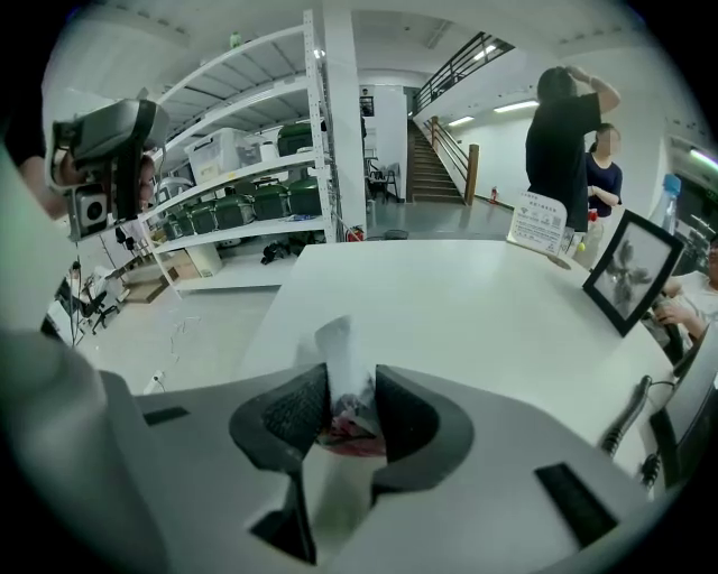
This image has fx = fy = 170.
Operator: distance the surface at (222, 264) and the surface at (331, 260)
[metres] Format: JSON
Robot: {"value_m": 2.077}
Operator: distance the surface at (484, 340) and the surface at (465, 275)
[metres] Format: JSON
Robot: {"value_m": 0.107}
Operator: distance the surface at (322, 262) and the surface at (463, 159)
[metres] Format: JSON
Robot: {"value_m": 4.467}
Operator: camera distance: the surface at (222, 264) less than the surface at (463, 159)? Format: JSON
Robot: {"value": true}
